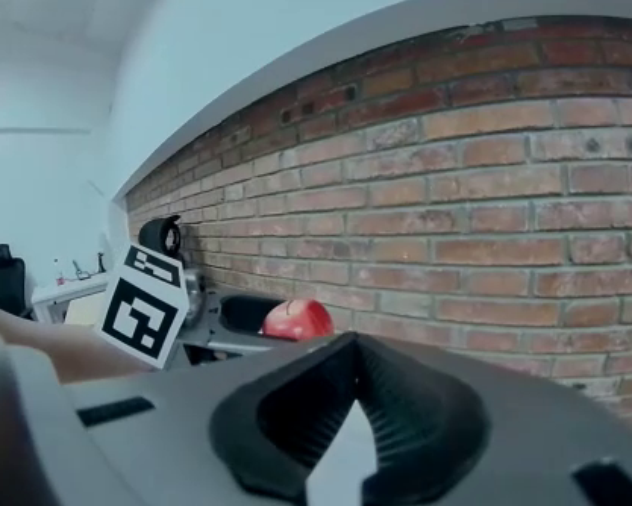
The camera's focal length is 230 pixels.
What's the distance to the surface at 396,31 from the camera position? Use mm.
~265 millimeters.
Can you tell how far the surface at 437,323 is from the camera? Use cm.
~40.4 centimeters.
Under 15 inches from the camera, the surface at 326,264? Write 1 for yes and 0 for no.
0
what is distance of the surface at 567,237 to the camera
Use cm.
~22.8 centimeters.
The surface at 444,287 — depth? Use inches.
~15.0 inches.
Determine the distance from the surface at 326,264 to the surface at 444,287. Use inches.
~10.7 inches.
